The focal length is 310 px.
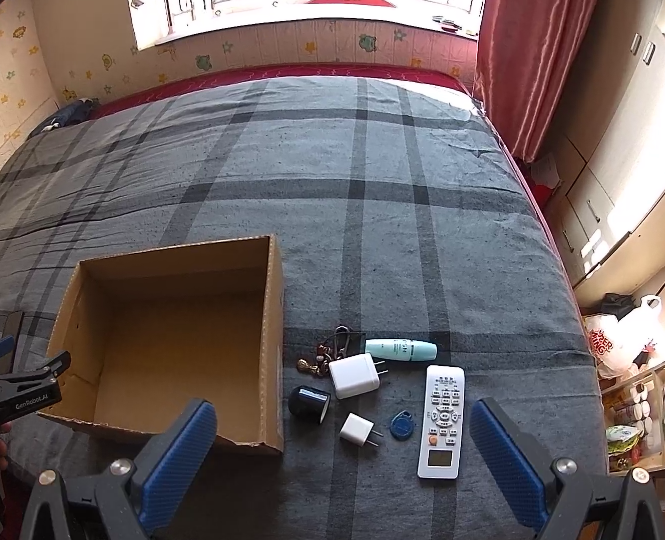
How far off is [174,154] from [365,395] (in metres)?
0.69

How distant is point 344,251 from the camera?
0.46 metres

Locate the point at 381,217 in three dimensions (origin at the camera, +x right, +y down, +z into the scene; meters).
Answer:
(0.081, -0.087, 0.504)

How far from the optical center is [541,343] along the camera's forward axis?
35.4 cm

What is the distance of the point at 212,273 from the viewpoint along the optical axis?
36.1 centimetres

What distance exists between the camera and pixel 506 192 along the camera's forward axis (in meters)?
0.54

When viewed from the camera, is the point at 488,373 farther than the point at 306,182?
No

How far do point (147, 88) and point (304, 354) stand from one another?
1.54 m

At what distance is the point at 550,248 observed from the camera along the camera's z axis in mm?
462

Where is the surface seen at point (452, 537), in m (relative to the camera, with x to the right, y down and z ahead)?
(0.133, 0.290, 0.224)

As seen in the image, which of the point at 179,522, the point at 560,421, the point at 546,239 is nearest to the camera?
the point at 179,522

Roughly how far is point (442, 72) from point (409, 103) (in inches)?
22.54

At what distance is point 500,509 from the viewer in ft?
0.77

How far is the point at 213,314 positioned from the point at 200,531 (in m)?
0.29

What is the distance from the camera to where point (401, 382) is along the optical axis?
0.34m

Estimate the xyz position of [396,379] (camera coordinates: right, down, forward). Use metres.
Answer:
(0.077, 0.129, 0.346)

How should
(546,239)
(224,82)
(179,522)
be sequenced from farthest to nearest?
(224,82), (546,239), (179,522)

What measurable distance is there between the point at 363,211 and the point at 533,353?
346mm

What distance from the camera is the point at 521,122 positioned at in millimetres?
977

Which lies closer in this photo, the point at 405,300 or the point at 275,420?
the point at 275,420

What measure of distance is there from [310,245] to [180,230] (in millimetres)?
241

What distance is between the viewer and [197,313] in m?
0.40

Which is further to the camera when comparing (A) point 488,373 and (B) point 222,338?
(B) point 222,338
